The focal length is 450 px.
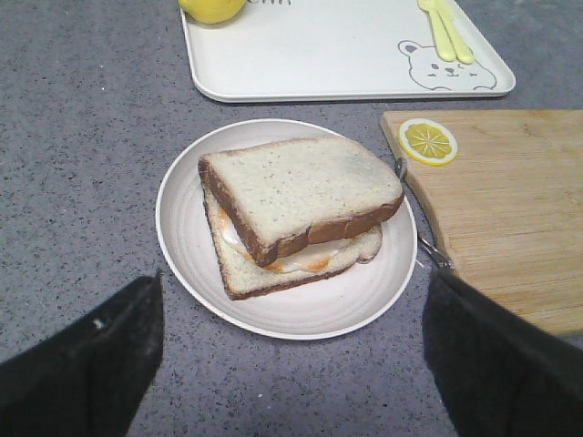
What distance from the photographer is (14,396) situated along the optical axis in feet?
0.201

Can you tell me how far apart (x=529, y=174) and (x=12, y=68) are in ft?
1.626

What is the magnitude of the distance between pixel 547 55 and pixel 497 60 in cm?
10.1

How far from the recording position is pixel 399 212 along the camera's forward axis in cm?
36.5

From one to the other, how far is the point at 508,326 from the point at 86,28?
19.57 inches

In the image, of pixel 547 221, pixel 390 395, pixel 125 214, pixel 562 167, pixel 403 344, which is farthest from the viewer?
pixel 562 167

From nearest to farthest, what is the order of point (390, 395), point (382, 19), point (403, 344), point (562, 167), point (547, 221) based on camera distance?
point (390, 395)
point (403, 344)
point (547, 221)
point (562, 167)
point (382, 19)

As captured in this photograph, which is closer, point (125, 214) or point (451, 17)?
point (125, 214)

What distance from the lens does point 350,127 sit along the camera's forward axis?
0.447m

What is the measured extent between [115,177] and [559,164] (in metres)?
0.422

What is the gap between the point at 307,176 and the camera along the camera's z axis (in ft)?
1.101

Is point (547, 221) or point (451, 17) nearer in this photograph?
point (547, 221)

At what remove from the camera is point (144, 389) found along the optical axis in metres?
0.095

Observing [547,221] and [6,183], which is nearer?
[6,183]

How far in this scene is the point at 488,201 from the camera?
1.324 feet

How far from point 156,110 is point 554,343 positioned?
0.390 metres

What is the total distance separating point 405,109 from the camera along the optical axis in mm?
481

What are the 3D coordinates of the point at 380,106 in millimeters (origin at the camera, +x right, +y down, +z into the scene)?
(93, -97, 475)

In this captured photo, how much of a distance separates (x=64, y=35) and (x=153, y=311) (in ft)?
1.460

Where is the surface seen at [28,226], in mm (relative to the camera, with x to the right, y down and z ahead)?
(-187, 20, 320)

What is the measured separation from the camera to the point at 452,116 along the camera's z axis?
46.7 cm

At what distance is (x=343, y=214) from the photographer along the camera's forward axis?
31.2 centimetres

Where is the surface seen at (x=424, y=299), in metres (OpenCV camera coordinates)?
(0.101, 0.078, 0.342)
